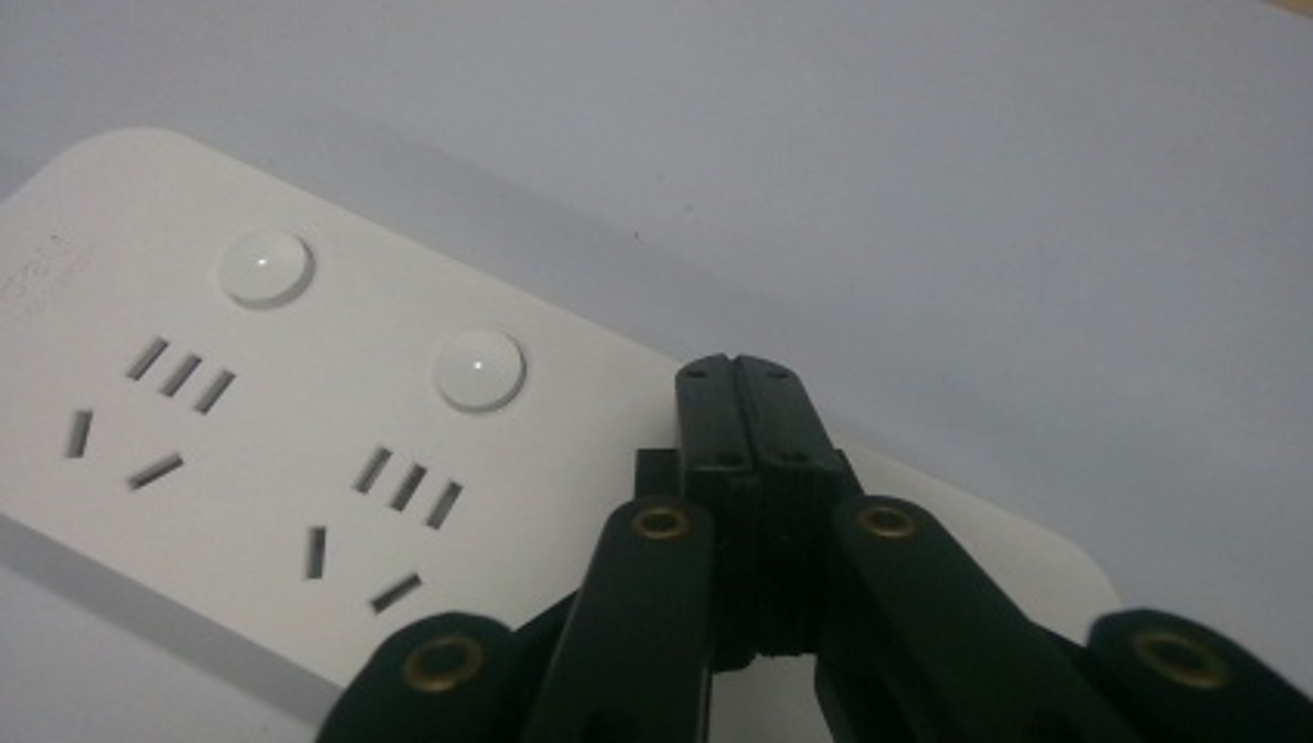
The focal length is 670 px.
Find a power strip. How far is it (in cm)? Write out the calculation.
Location: (326, 431)
Edge pixels: (207, 614), (381, 230)
Size in pixels = √((381 − 207)² + (614 − 230)²) = 422 px
Actual size ≈ 6.6 cm
Distance = focal length × actual size ÷ size in pixels = 670 × 6.6 ÷ 422 = 10.5 cm
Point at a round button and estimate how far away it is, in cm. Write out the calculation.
Location: (267, 270)
Edge pixels: (221, 270), (311, 270)
Size in pixels = 311 − 221 = 90 px
Actual size ≈ 1.5 cm
Distance = focal length × actual size ÷ size in pixels = 670 × 1.5 ÷ 90 = 11.2 cm
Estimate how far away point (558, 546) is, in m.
0.103
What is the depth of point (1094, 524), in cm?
14.7
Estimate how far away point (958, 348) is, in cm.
15.8
